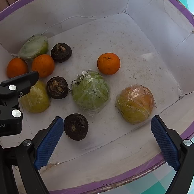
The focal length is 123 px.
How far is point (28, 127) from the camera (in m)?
0.180
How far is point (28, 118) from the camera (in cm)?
18.6
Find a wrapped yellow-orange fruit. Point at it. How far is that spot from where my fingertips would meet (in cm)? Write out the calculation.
Where the fingertips would meet: at (108, 119), depth ≈ 12.9 cm
Wrapped yellow-orange fruit: at (135, 104), depth ≈ 17.6 cm
Ahead = object depth − fingertip depth = 17.6 − 12.9 = 4.7 cm
Right of the fingertips ≈ 4.0 cm
Down from the fingertips ≈ -0.9 cm
Distance = √(ahead² + right² + down²) = √(4.7² + 4.0² + (-0.9)²) = 6.2 cm
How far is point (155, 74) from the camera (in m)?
0.227
